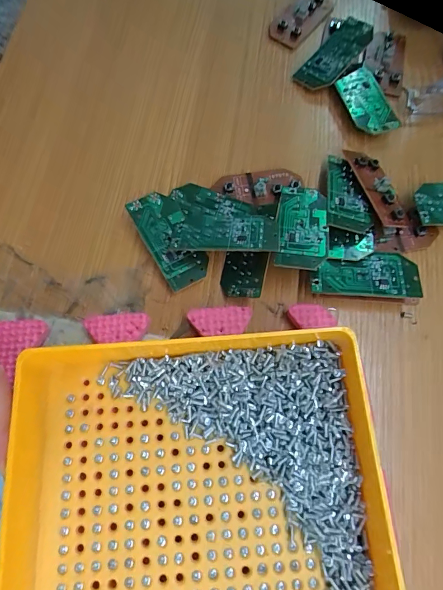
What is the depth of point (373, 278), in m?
0.209
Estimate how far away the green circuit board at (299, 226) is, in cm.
22.2
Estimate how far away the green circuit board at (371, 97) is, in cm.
26.4
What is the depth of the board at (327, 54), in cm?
27.7
